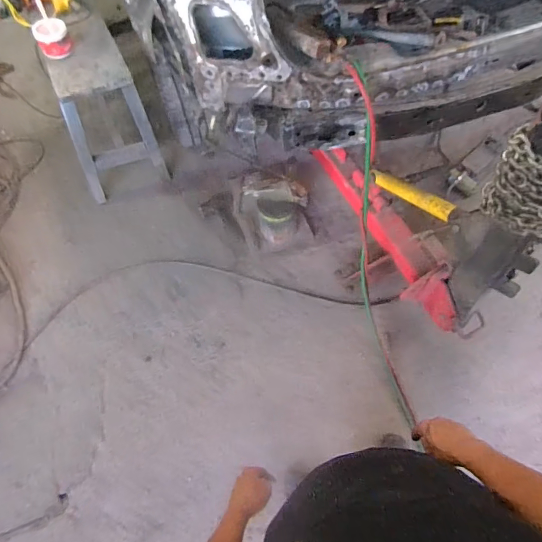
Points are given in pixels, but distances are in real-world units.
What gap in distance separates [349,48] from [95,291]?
50.48 inches

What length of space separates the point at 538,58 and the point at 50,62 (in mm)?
1499

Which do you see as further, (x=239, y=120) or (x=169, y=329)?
(x=169, y=329)

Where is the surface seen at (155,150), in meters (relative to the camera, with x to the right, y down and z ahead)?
(-0.486, -0.507, 1.650)

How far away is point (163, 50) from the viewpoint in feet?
4.237

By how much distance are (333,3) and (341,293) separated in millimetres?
966

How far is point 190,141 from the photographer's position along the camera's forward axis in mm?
1711

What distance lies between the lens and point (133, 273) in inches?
64.04

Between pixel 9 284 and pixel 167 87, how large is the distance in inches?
39.85

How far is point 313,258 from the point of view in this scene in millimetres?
1600

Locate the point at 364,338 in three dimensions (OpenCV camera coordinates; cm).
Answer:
(35.1, 25.3, 148.1)

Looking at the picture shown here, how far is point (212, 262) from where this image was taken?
1623mm

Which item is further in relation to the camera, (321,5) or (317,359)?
(317,359)

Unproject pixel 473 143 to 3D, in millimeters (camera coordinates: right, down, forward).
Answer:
(961, -609, 1868)

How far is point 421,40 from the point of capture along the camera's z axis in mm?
983

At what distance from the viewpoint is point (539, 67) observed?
112.7 centimetres

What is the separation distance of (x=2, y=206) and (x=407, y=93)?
1.729 metres

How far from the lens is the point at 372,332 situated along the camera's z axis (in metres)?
1.472

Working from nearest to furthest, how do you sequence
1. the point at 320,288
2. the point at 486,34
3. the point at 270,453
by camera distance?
the point at 486,34
the point at 270,453
the point at 320,288

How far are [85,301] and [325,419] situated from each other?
105.1 cm

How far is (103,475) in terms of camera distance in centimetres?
135.4

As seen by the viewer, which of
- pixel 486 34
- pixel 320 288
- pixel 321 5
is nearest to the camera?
pixel 486 34
